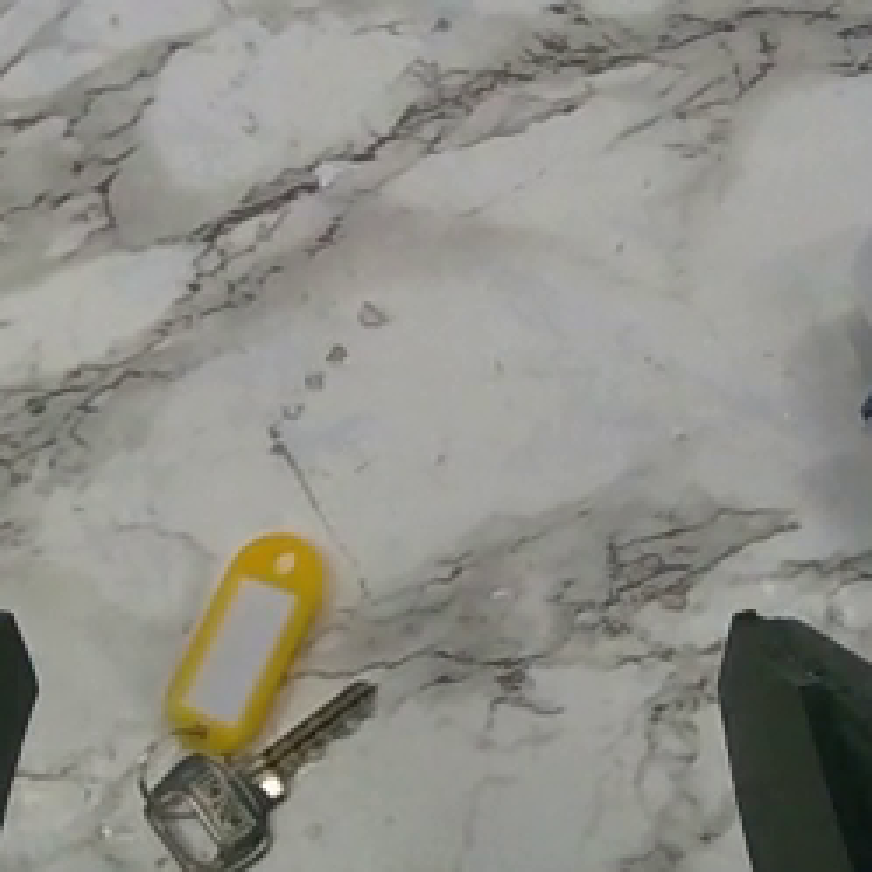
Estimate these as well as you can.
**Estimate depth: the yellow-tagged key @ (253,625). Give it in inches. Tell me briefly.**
The distance from the camera to the yellow-tagged key @ (253,625) is 11.3in.

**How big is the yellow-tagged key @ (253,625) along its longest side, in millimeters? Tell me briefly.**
The estimate for the length of the yellow-tagged key @ (253,625) is 47mm.

